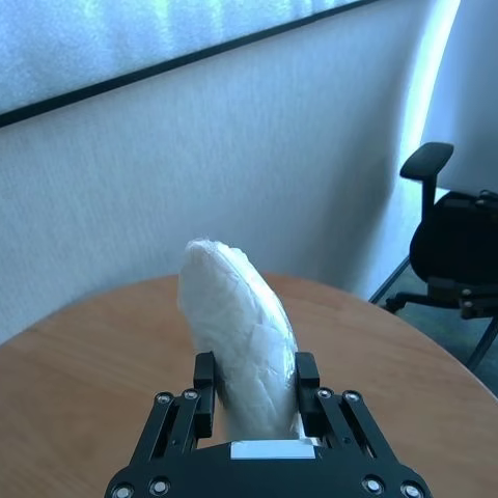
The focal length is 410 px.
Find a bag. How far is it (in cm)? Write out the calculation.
Location: (240, 327)
Endpoints: (213, 352), (289, 323)
Apparent span = sqrt((289 - 213)**2 + (352 - 323)**2) = 81 px
Actual span ~ 3.5 cm
Distance from the camera = focal length * actual span / apparent span = 410 * 3.5 / 81 = 17.7 cm
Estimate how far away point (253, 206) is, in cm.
77.2
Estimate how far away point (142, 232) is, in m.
0.596
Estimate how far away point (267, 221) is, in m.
0.821
